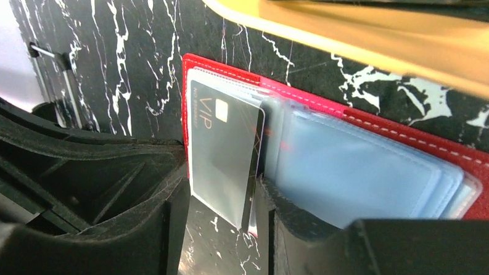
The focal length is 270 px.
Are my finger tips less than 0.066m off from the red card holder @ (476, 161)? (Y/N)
N.

